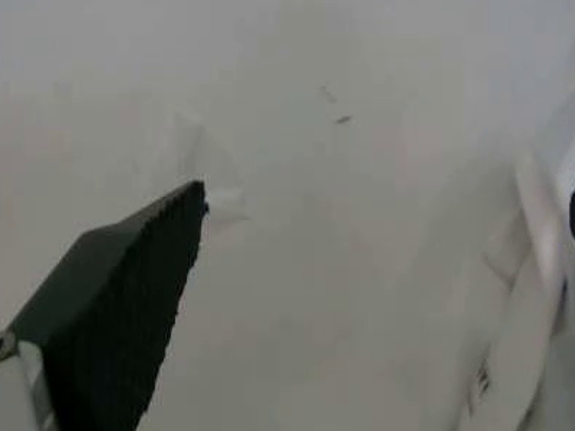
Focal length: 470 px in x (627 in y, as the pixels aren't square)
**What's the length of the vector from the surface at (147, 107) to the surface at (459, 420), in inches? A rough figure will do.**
14 inches

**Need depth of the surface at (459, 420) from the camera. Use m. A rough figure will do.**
0.45 metres

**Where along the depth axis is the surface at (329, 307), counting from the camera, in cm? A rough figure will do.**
42 centimetres

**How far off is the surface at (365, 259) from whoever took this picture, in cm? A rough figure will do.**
41 centimetres

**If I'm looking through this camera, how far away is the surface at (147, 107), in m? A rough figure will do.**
0.39 metres

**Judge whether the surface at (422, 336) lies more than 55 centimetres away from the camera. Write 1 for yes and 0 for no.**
0

